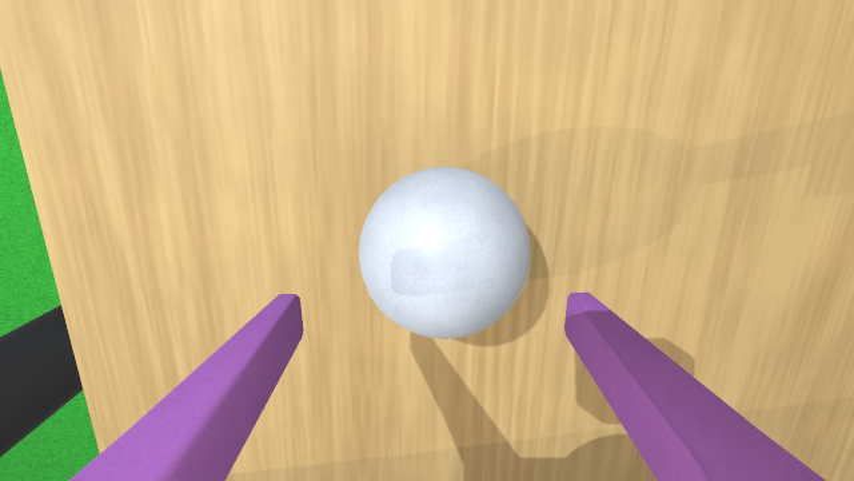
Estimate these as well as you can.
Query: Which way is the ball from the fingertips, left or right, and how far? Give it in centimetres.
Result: Right by 0.4 centimetres.
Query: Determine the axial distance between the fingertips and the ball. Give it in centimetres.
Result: 1.4 centimetres.
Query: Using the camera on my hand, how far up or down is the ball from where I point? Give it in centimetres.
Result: Up by 1.4 centimetres.
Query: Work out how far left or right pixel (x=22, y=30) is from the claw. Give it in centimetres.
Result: Left by 16.6 centimetres.
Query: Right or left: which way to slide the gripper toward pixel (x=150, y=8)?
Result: Left.
